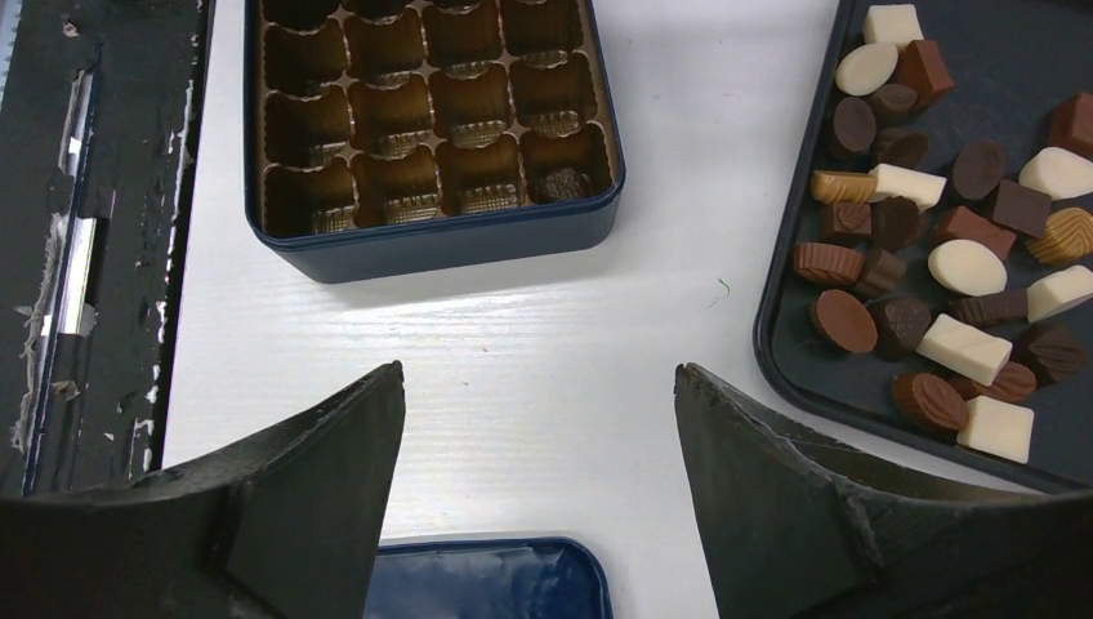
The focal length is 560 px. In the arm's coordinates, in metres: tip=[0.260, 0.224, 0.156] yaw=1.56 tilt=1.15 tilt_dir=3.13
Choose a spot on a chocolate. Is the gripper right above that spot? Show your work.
Chocolate: pixel (844, 325)
Going straight down, the gripper lands at: (538, 417)
Error right in the picture ≈ 0.159 m
Error up in the picture ≈ 0.045 m
Picture right, in the arm's axes = (cos(yaw), sin(yaw)) = (cos(1.56), sin(1.56)) = (0.011, 1.000)
Picture up, in the arm's axes = (-sin(yaw), cos(yaw)) = (-1.000, 0.011)
Move = error right × picture right + error up × picture up = 0.159 × (0.011, 1.000) + 0.045 × (-1.000, 0.011) = (-0.043, 0.159) m
Goal = tip + move = (0.260, 0.224) + (-0.043, 0.159) = (0.217, 0.383) m
Distance to move = √((-0.043)² + 0.159²) = 0.165 m
Lined up (within 0.02 m)? 0.165 ≥ 0.02, so no
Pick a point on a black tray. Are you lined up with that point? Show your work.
Black tray: pixel (1015, 41)
Going straight down, the gripper lands at: (538, 417)
Error right in the picture ≈ 0.298 m
Error up in the picture ≈ 0.231 m
Picture right, in the arm's axes = (cos(yaw), sin(yaw)) = (cos(1.56), sin(1.56)) = (0.011, 1.000)
Picture up, in the arm's axes = (-sin(yaw), cos(yaw)) = (-1.000, 0.011)
Move = error right × picture right + error up × picture up = 0.298 × (0.011, 1.000) + 0.231 × (-1.000, 0.011) = (-0.228, 0.301) m
Goal = tip + move = (0.260, 0.224) + (-0.228, 0.301) = (0.032, 0.525) m
Distance to move = √((-0.228)² + 0.301²) = 0.378 m
Lined up (within 0.02 m)? 0.378 ≥ 0.02, so no
